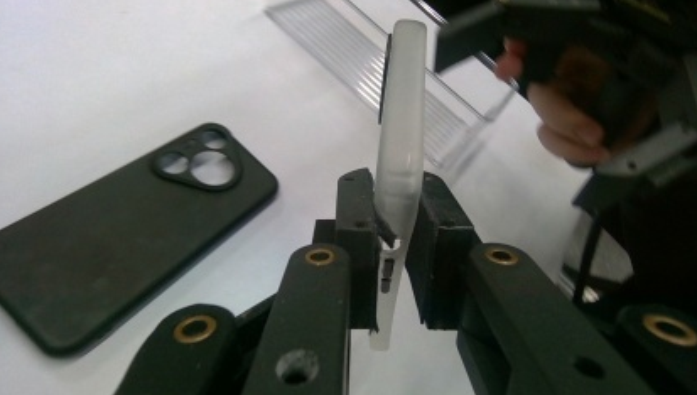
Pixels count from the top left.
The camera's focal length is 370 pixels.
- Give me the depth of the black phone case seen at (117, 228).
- 8.4 in
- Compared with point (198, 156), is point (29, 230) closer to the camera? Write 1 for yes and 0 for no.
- 1
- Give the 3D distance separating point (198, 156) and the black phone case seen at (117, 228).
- 2.9 in
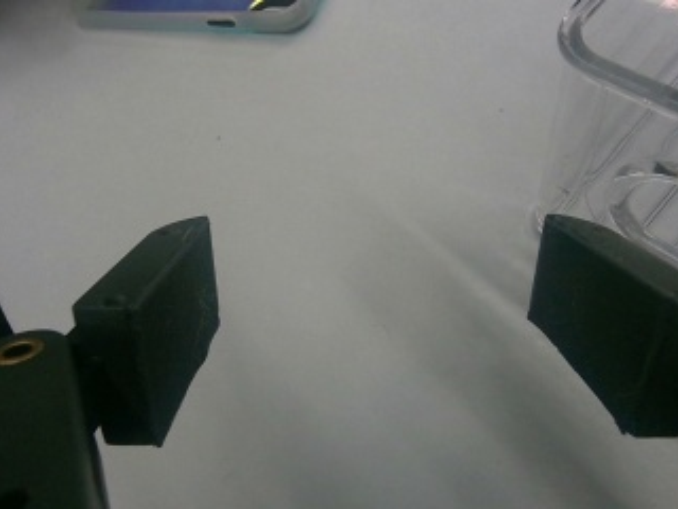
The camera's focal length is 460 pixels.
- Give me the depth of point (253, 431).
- 5.5 in
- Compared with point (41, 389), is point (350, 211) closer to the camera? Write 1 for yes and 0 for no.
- 0
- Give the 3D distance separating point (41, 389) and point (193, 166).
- 5.6 in
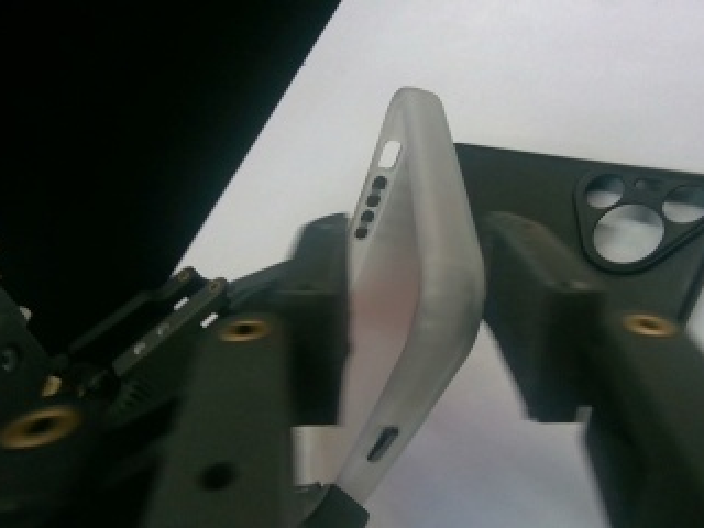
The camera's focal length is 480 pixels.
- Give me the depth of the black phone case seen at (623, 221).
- 8.5 in
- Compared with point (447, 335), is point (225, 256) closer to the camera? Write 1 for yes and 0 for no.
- 0
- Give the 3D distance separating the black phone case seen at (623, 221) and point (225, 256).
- 13.0 in
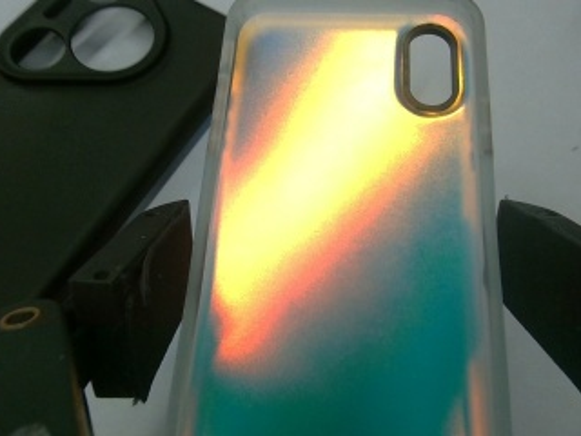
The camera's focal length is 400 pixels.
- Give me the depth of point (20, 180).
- 5.0 in
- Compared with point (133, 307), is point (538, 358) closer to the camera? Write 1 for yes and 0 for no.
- 0
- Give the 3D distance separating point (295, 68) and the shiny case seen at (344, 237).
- 1.7 in
